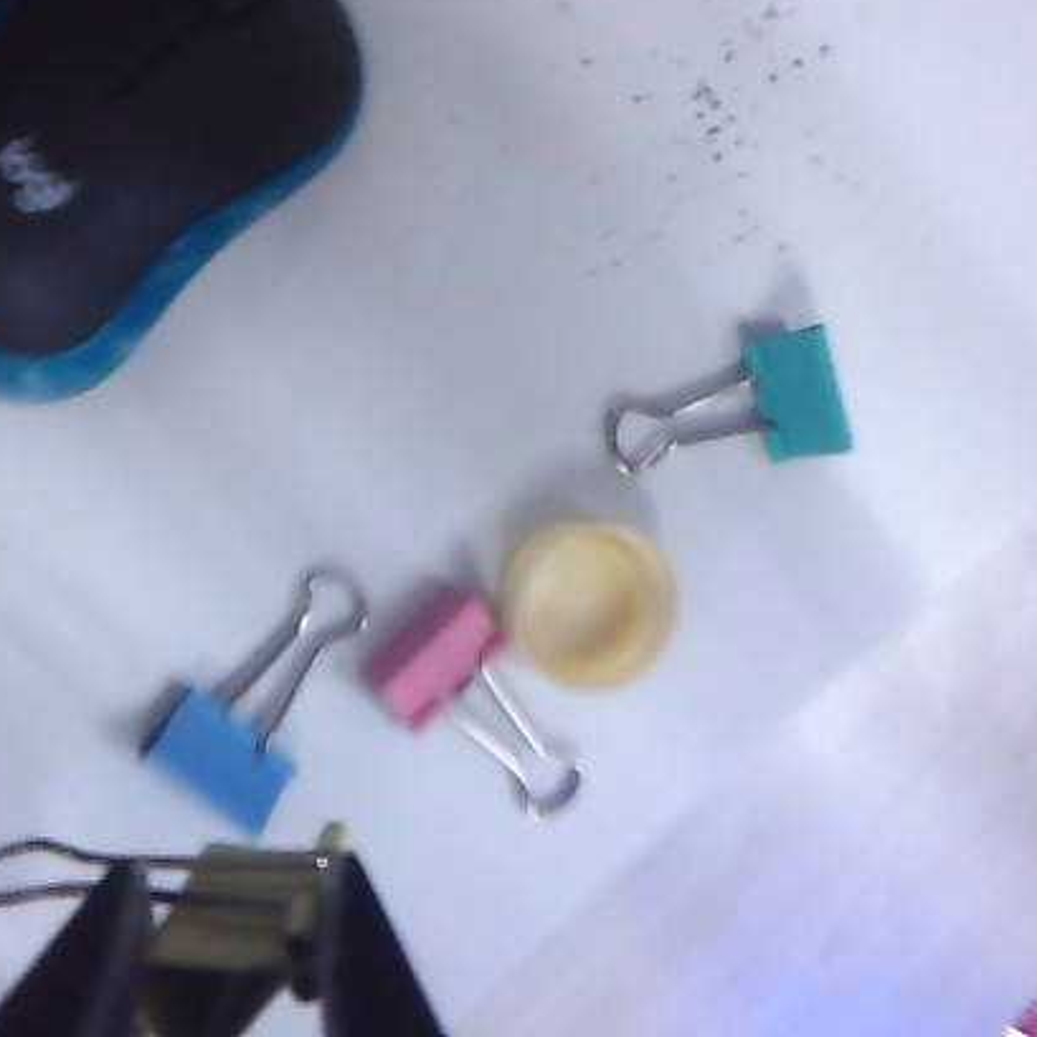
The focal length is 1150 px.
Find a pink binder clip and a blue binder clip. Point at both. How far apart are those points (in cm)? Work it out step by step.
Pink binder clip: at (447, 645), depth ~ 21.6 cm
Blue binder clip: at (216, 751), depth ~ 20.9 cm
Offset in the image plane ~ 4.6 cm
Depth offset = 21.6 - 20.9 = 0.7 cm
Straight-line distance = sqrt(offset in the image plane**2 + depth offset**2) = sqrt(4.6**2 + 0.7**2) = 4.7 cm
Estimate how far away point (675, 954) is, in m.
0.30
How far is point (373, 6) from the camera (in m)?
0.22
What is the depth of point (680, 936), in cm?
29.9
